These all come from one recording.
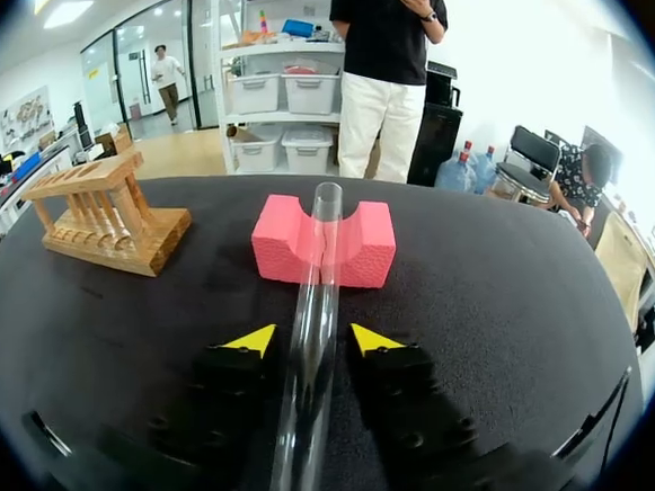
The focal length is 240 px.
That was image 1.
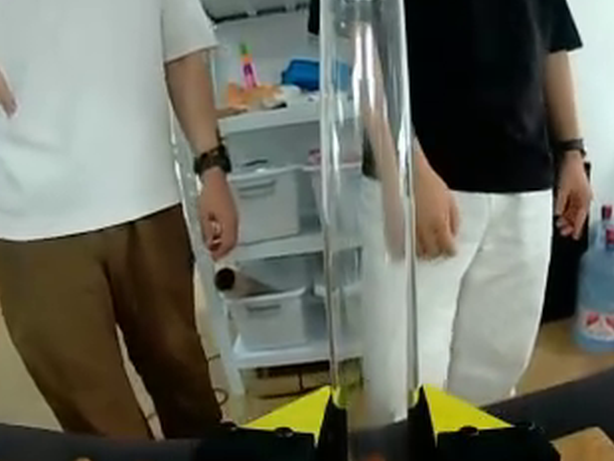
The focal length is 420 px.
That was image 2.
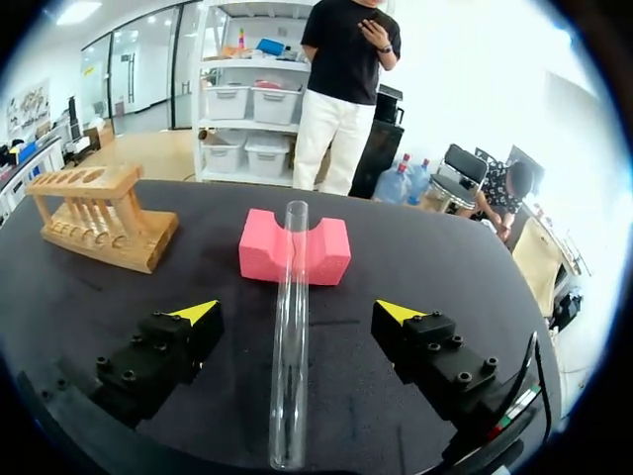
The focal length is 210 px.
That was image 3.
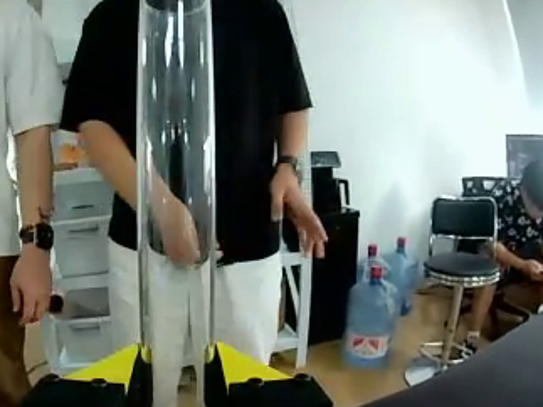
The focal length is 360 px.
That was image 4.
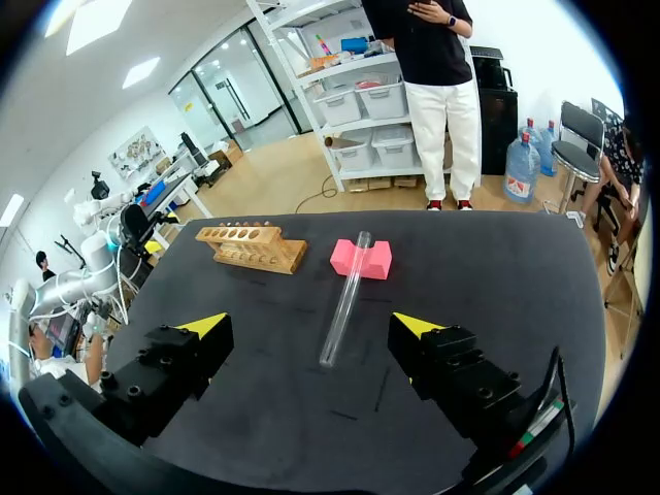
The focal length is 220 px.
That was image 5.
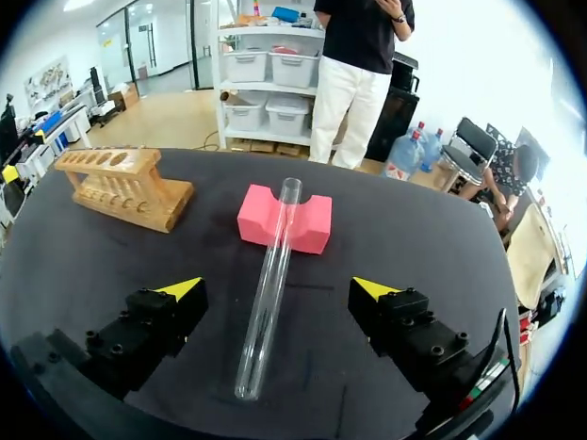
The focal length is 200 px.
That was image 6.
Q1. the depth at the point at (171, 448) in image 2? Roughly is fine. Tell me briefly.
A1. Close to 24 cm.

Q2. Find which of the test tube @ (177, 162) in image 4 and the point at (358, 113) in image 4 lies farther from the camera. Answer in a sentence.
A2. I'd go with the point at (358, 113) in image 4.

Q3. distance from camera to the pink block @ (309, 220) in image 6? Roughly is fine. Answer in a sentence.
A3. The camera is 17 cm from the pink block @ (309, 220) in image 6.

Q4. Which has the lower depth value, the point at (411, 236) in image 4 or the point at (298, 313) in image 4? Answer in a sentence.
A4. The nearer one is the point at (298, 313) in image 4.

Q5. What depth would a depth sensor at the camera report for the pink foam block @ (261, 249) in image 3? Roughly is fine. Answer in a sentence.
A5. That's 14 cm.

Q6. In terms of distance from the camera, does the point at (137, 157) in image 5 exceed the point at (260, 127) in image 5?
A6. no

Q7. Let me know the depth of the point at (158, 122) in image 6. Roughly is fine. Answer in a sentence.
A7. Its depth is about 183 cm.

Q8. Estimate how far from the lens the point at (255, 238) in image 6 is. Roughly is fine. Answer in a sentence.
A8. It's 19 cm away.

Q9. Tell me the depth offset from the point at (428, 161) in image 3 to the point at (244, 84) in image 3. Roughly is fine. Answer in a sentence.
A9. Depth difference is -32 cm.

